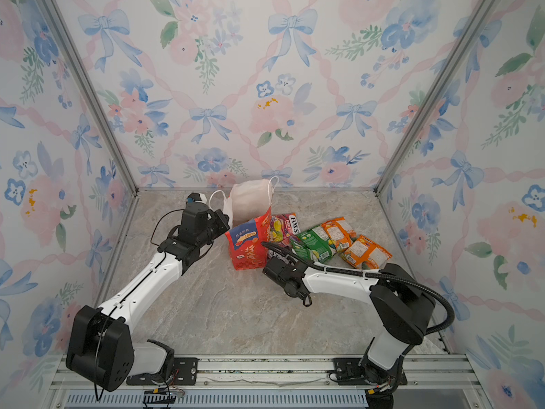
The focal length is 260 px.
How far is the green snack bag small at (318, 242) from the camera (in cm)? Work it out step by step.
Physical size ≈ 14.2 cm
Edge pixels: (307, 228), (330, 257)
Size in pixels = √((330 - 307)² + (257 - 228)²) = 37 px
Depth = focal length × physical size / size in pixels = 260 × 14.2 / 37 = 99.8 cm
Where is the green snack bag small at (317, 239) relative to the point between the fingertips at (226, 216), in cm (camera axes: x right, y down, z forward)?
34.7, 9.1, 19.2
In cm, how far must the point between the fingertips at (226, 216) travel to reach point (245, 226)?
8.0
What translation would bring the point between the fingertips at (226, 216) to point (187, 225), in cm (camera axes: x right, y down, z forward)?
-8.2, 2.2, -21.3
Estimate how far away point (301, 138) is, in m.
1.066
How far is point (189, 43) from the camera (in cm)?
80.2
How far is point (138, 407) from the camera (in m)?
0.707
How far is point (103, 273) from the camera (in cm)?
100.4
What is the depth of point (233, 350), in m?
0.796
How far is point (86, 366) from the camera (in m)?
0.425
